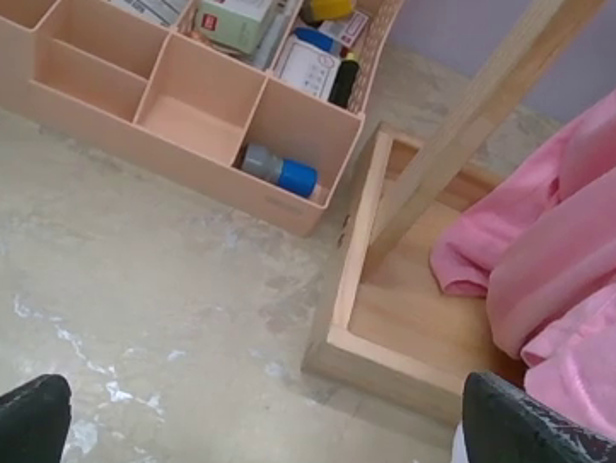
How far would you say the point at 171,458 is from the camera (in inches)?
16.49

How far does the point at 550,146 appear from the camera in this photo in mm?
590

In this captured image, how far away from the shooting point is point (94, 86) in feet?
1.715

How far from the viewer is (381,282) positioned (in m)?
0.556

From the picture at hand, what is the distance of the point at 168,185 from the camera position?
1.775ft

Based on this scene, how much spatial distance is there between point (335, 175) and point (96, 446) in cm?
28.8

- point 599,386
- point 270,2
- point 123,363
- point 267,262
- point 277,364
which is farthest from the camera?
point 270,2

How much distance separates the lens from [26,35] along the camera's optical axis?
467mm

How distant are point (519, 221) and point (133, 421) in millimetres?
382

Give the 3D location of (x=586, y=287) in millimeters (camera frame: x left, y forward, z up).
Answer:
(-158, 376, -32)

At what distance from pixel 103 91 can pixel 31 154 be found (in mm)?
74

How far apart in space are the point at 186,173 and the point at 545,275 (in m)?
0.282

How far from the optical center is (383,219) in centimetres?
50.0

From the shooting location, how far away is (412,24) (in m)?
0.757

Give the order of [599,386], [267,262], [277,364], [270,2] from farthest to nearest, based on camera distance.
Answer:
[270,2], [267,262], [277,364], [599,386]

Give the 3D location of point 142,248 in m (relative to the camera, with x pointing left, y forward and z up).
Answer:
(0.125, 0.499, -0.013)

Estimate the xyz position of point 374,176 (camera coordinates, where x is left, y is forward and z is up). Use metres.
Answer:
(-0.055, 0.553, 0.044)

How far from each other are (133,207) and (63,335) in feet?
0.394

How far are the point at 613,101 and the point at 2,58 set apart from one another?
1.536ft

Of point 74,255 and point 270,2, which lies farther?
point 270,2

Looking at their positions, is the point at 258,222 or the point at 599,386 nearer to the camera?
the point at 599,386

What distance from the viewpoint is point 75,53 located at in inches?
19.88

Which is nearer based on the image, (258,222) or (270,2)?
(258,222)
